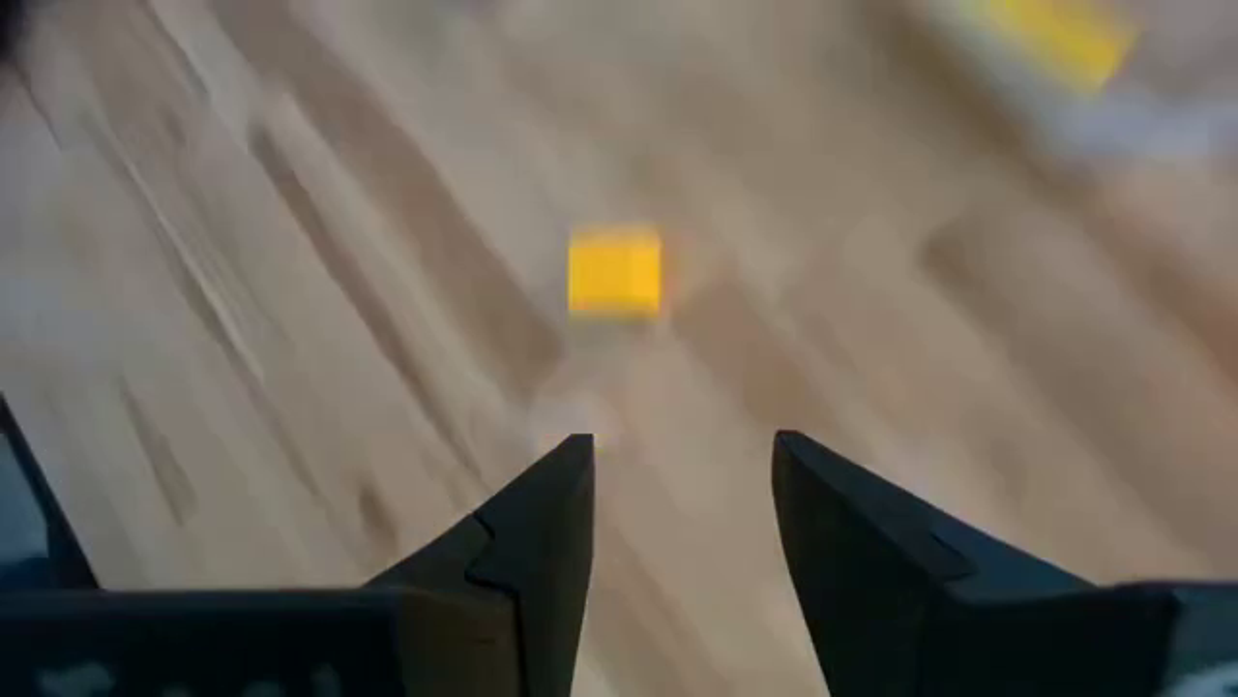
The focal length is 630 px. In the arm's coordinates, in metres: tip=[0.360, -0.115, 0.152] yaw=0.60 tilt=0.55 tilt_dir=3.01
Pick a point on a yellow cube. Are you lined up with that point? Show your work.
Yellow cube: pixel (618, 272)
Spot straight below the gripper: (820, 396)
Offset right in the image ~ -0.073 m
Offset up in the image ~ 0.049 m
Image right, in the arm's axes = (cos(yaw), sin(yaw)) = (cos(0.60), sin(0.60)) = (0.825, 0.565)
Image up, in the arm's axes = (-sin(yaw), cos(yaw)) = (-0.565, 0.825)
Move = offset right * image right + offset up * image up = -0.073 * (0.825, 0.565) + 0.049 * (-0.565, 0.825) = (-0.088, -0.001) m
Target = tip + move = (0.360, -0.115) + (-0.088, -0.001) = (0.272, -0.116) m
Distance to move = sqrt((-0.088)**2 + (-0.001)**2) = 0.088 m
Lined up (within 0.02 m)? 0.088 >= 0.02, so no
